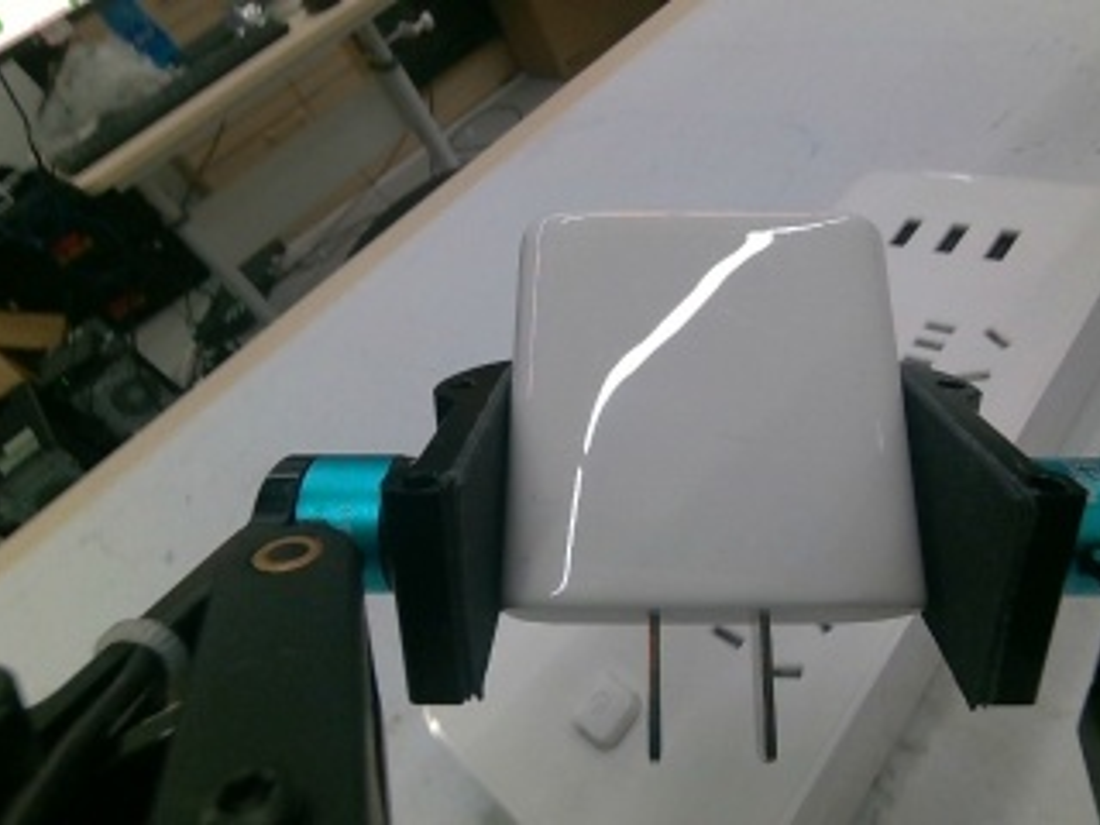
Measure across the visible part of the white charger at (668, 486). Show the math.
True span ≈ 4.1 cm
Edge pixels: (510, 486), (909, 486)
Apparent span = 909 − 510 = 399 px
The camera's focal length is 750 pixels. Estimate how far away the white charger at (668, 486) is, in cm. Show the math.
Distance from the camera = focal length × true span / apparent span = 750 × 4.1 / 399 = 7.7 cm
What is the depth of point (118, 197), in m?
2.23
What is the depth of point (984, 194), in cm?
21.8
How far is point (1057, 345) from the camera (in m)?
0.17
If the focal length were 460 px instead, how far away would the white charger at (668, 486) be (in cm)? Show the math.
Distance from the camera = focal length × true span / apparent span = 460 × 4.1 / 399 = 4.7 cm
